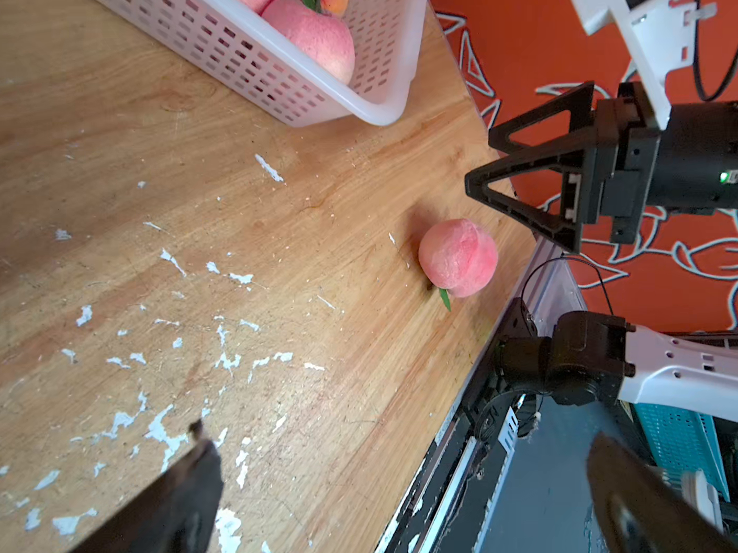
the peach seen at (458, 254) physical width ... 7.9 centimetres
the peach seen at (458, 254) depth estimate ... 34.8 centimetres
